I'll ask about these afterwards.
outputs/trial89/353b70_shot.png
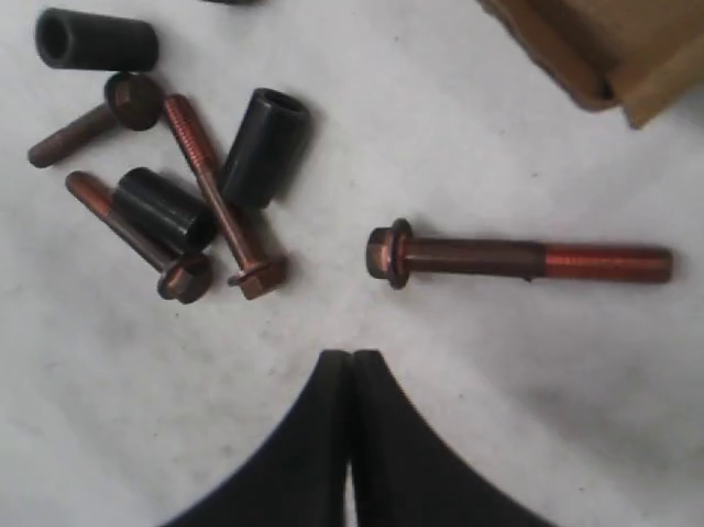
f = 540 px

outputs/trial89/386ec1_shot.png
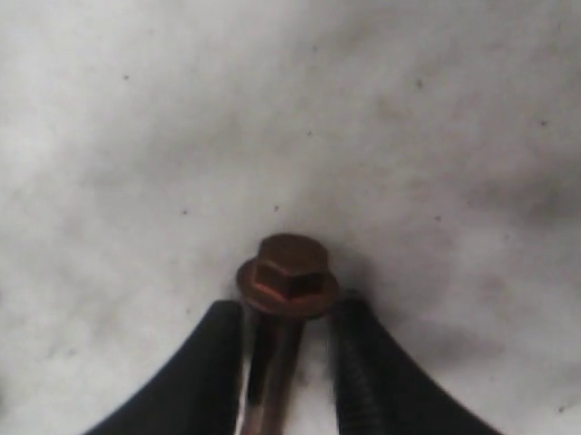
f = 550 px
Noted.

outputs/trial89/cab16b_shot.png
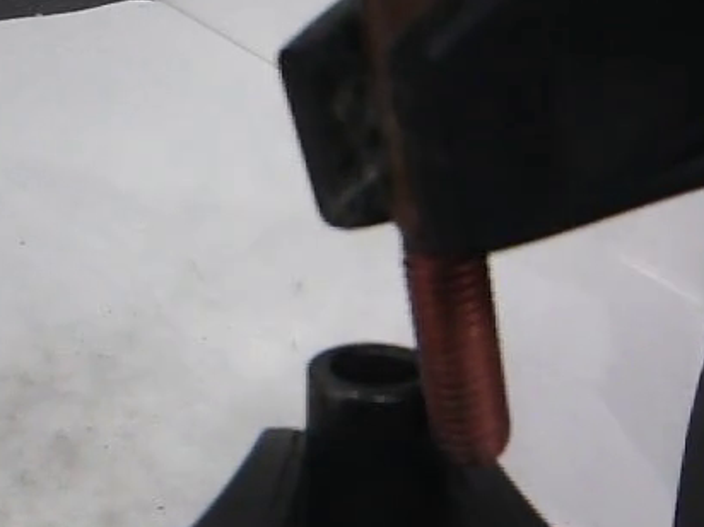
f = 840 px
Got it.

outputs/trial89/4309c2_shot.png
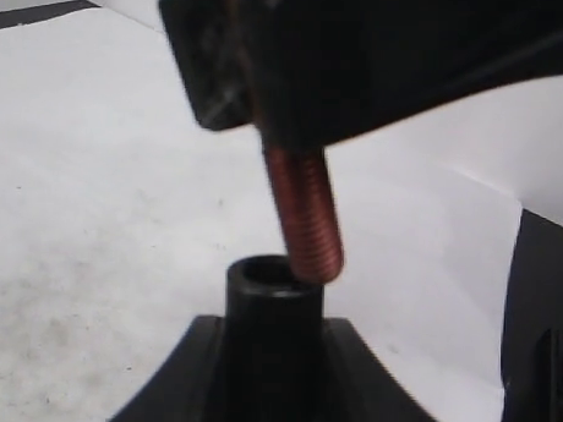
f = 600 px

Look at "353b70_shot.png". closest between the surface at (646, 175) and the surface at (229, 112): the surface at (646, 175)
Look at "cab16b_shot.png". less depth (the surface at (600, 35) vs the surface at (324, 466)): the surface at (600, 35)
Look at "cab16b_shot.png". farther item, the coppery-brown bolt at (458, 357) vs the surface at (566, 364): the surface at (566, 364)
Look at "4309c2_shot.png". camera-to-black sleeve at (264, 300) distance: 103 mm
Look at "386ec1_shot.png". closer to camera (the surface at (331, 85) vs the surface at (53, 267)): the surface at (331, 85)
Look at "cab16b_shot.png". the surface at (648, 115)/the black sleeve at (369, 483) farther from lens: the black sleeve at (369, 483)
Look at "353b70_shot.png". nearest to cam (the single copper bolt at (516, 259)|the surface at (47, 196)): the single copper bolt at (516, 259)
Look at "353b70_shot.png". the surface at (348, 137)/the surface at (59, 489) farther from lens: the surface at (59, 489)
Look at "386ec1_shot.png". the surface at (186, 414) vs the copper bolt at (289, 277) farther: the copper bolt at (289, 277)
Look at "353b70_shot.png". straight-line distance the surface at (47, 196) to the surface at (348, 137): 155 mm
